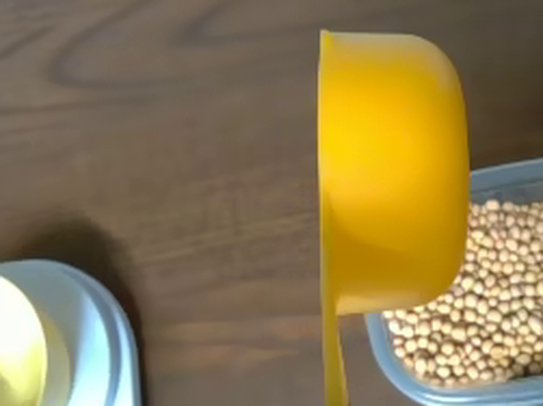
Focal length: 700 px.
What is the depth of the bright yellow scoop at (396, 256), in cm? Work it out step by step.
True span ≈ 2.3 cm
Edge pixels: (321, 256), (461, 256)
Span in the image = 461 − 321 = 140 px
Distance = focal length × true span / span in the image = 700 × 2.3 / 140 = 11.5 cm
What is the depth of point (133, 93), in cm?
50.7
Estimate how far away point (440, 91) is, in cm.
11.2
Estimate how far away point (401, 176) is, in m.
0.11
